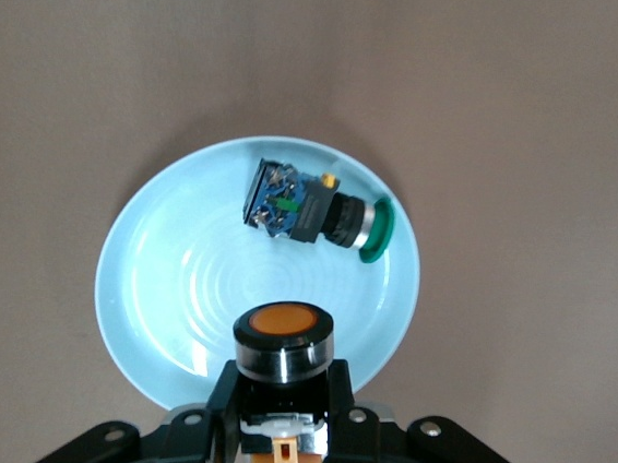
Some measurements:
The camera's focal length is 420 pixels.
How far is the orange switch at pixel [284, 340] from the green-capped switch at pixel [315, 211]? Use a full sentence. The Euclidean distance from the orange switch at pixel [284, 340] to the green-capped switch at pixel [315, 211] measures 9.0 centimetres.
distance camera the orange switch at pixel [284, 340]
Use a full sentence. In camera coordinates, the orange switch at pixel [284, 340] has a depth of 14.0 centimetres.
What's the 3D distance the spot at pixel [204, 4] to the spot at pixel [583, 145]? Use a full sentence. The distance from the spot at pixel [204, 4] to the spot at pixel [583, 145] is 24.9 centimetres.
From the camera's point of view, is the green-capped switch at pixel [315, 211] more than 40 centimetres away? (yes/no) No
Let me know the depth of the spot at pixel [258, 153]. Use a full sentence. The z-distance from the camera to the spot at pixel [258, 153] is 22.7 centimetres.
